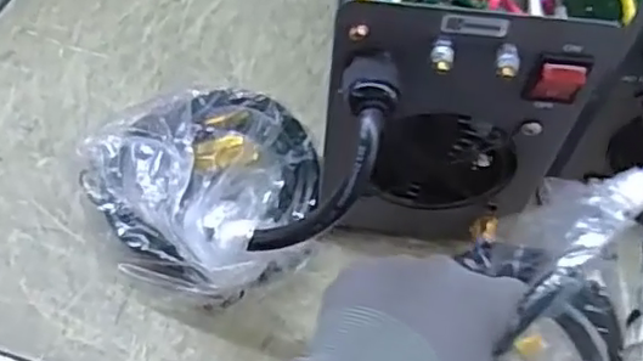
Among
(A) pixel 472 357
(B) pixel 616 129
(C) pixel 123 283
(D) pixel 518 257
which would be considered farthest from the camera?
(C) pixel 123 283

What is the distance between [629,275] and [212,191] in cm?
22.1

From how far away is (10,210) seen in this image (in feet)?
1.593

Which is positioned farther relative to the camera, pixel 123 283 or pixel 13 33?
pixel 13 33

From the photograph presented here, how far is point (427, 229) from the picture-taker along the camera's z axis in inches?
19.06

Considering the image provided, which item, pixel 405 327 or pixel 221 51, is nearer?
pixel 405 327

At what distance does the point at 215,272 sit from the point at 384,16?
15.6 cm

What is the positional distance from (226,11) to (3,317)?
0.924 ft

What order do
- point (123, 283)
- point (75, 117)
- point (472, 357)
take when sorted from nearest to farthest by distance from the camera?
point (472, 357), point (123, 283), point (75, 117)

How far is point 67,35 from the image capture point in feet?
1.856

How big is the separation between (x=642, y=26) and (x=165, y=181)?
25.9 centimetres

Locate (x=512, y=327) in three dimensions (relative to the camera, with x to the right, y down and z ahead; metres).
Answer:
(0.082, 0.063, 0.311)

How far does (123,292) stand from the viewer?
457 millimetres

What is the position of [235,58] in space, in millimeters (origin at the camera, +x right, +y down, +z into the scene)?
(-65, -92, 560)

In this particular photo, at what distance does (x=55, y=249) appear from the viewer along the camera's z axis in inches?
18.55

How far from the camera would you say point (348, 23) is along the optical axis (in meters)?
0.323

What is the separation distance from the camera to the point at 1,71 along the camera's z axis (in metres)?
0.548

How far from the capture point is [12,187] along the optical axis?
1.625 ft

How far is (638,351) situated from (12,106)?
0.438 meters

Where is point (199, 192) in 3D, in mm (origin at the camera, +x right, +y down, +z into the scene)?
(-66, 7, 404)

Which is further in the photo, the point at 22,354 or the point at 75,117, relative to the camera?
the point at 75,117

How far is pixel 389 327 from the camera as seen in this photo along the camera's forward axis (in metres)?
0.296

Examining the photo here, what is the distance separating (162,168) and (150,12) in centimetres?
21.5
